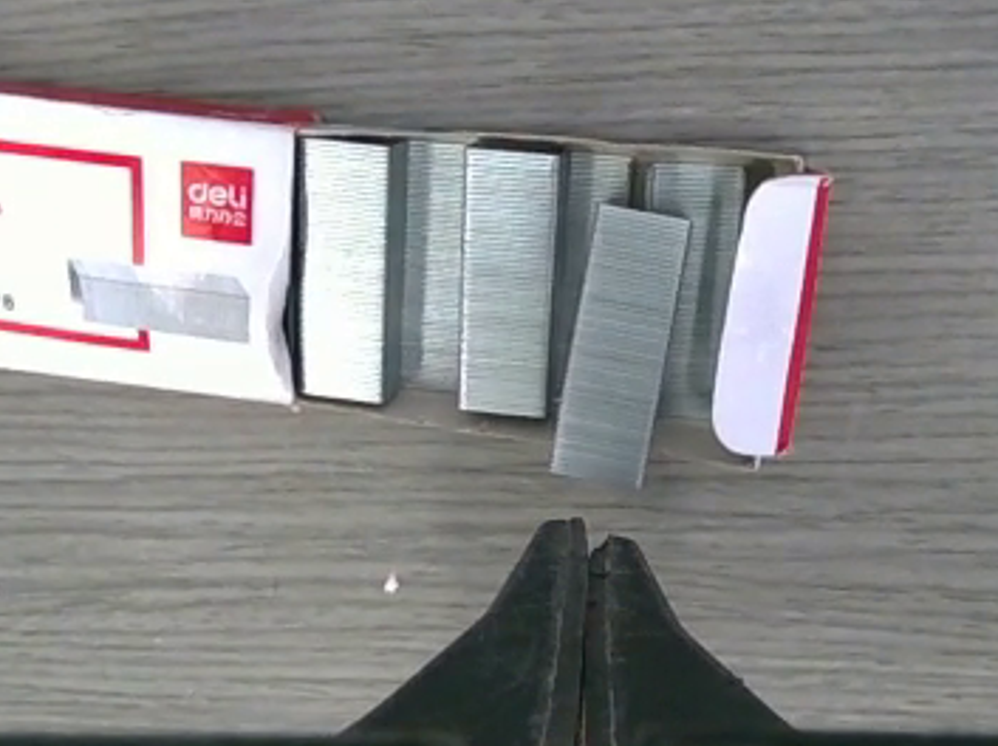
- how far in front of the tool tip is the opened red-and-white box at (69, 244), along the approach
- 3.2 centimeters forward.
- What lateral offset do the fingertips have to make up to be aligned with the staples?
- Should be 0.6 centimeters right.
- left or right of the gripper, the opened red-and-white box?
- For the opened red-and-white box, it's left.
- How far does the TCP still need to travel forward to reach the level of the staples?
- 2.0 centimeters from the fingertips.
